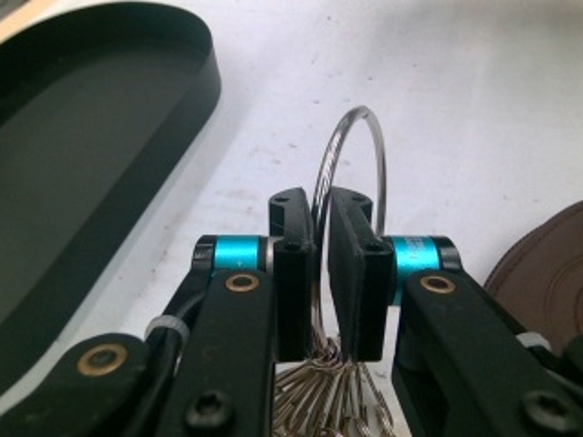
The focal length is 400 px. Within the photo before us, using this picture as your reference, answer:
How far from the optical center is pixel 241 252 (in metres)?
0.09

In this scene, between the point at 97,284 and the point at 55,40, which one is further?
the point at 55,40

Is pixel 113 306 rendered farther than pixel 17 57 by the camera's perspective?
No

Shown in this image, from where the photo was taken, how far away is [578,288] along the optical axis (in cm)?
13.9

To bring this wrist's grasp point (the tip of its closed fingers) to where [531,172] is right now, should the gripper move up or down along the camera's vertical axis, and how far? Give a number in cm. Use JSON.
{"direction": "up", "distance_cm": 3.0}

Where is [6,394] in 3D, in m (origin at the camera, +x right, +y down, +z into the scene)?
(-0.113, 0.069, 0.152)

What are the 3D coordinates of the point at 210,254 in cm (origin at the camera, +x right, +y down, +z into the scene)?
(-1.8, 0.8, 8.6)

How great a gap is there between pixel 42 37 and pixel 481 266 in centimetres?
31.8

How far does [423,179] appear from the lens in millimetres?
206

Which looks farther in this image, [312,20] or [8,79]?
[312,20]

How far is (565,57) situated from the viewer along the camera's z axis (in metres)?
0.26

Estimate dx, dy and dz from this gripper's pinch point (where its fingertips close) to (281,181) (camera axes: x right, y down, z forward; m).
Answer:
(-0.013, -0.026, 0.098)

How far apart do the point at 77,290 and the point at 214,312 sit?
0.13 metres

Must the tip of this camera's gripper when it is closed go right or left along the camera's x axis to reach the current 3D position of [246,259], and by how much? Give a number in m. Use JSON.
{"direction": "left", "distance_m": 0.017}

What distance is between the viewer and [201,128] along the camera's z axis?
237 mm

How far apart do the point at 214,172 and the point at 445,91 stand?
15.2cm

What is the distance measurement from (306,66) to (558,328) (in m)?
0.21

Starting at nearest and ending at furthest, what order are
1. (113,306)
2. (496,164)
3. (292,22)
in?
(113,306) → (496,164) → (292,22)

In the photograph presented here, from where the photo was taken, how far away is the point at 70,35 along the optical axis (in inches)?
11.27

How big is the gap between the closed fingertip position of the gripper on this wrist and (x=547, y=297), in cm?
8.8

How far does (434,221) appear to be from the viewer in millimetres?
190

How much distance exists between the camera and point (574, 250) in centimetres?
14.5

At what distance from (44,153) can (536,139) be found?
0.28 metres

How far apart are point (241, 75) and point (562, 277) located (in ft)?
0.72

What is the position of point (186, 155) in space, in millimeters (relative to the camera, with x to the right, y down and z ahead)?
(-60, -36, 226)

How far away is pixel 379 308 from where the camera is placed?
0.264ft

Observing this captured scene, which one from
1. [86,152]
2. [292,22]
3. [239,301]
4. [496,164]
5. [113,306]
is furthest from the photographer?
[292,22]
